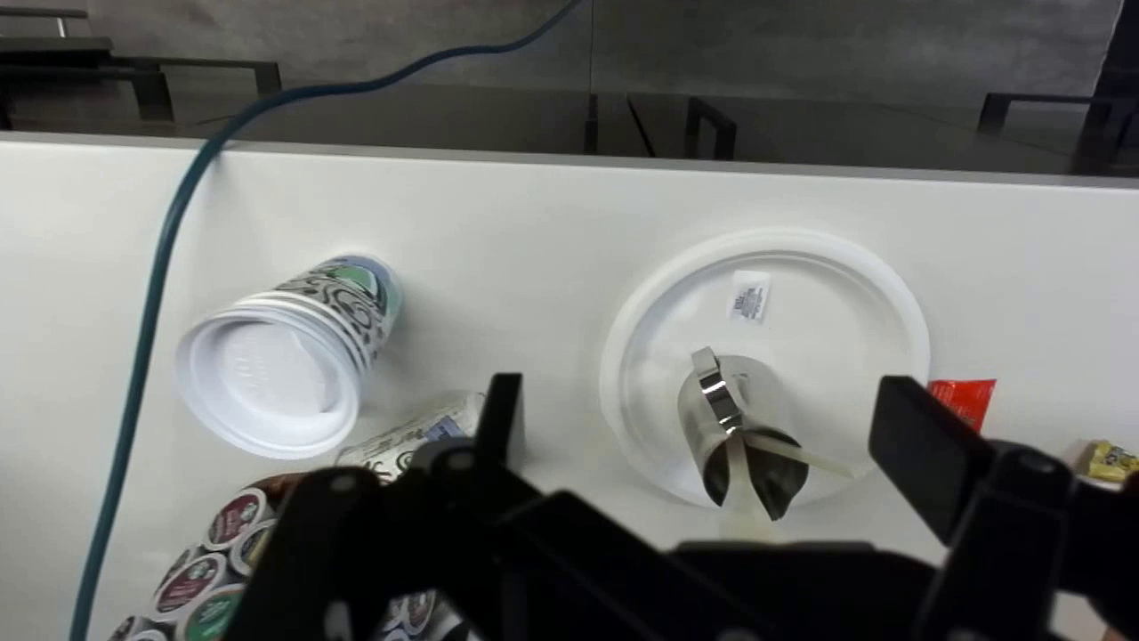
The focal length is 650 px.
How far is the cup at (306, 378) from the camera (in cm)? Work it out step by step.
True size ≈ 8.8 cm
Edges: (268, 290), (336, 444)
Apparent size = √((336 − 268)² + (444 − 290)²) = 168 px
Distance = focal length × true size ÷ apparent size = 650 × 8.8 ÷ 168 = 34.0 cm
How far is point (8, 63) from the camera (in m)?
0.929
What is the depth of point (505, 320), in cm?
46.6
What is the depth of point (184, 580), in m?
0.428
